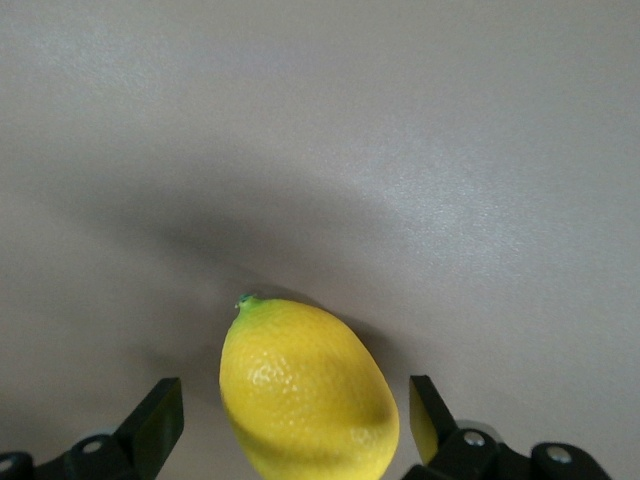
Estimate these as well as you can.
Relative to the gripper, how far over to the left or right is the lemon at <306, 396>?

0.5 cm right

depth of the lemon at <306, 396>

13.7 cm

